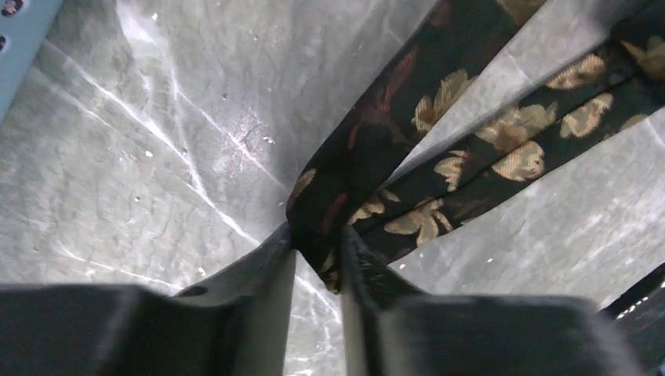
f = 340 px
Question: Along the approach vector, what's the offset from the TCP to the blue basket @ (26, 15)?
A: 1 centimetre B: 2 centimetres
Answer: B

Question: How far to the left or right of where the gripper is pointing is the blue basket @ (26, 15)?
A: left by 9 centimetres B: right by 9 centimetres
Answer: A

